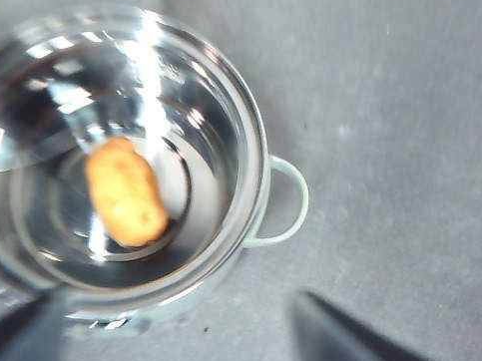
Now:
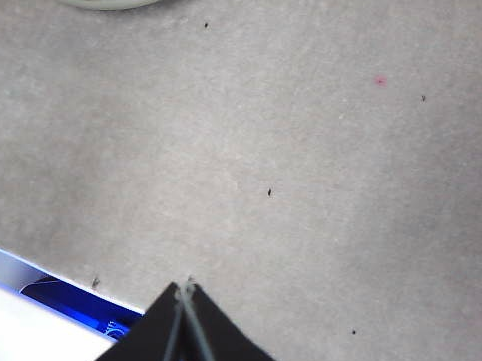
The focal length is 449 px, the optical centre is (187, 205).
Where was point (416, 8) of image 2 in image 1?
[395, 324]
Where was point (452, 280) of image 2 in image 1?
out of view
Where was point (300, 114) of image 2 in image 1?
out of view
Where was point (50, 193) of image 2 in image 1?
out of view
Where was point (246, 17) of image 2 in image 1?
[244, 323]
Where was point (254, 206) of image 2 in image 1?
out of view
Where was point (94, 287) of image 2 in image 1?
out of view
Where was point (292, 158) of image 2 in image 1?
out of view
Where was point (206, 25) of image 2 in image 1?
[205, 327]
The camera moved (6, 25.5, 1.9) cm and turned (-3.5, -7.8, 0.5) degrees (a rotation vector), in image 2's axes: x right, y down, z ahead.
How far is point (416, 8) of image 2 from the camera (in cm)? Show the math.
In image 1: (395, 324)
Lens distortion: small
Without the rotation = (395, 324) rotated by (3.5, 7.8, -0.5) degrees = (472, 301)
Shift in y = 301 - 8 = 293 px
Pixels from centre = 301 - 205 = 96 px
Depth = (focal length * move down - pixels from centre * move ahead) / shift = (449 * 25.5 - 96 * 1.9) / 293 = (11449.5 - 182.4) / 293 = 11267.1 / 293 = 38.5 cm
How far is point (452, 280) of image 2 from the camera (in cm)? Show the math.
In image 1: out of view, so can't triangulate
Depth by eye ≈ 34.0 cm
